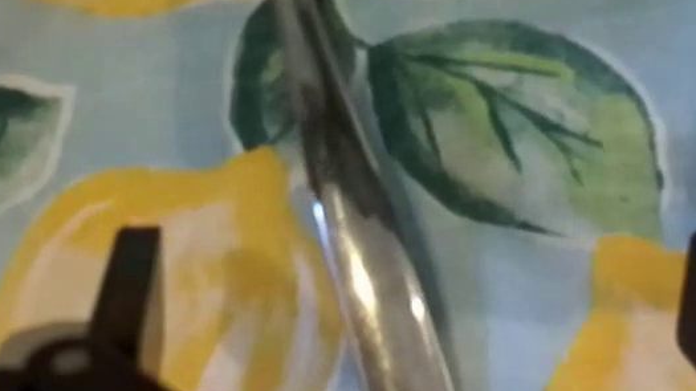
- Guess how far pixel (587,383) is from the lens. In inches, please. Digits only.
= 7.2
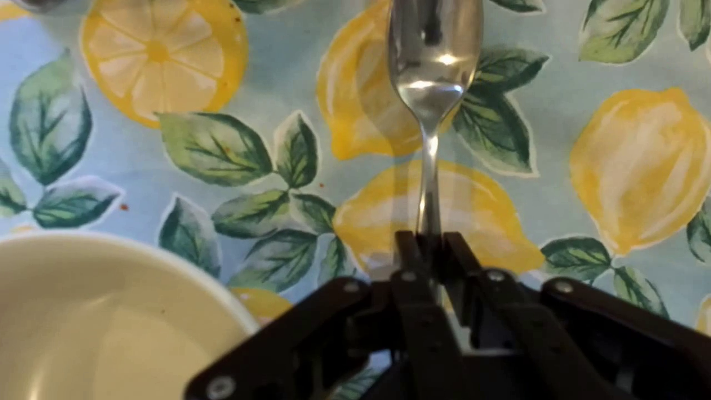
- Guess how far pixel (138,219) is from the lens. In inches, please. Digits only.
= 7.1
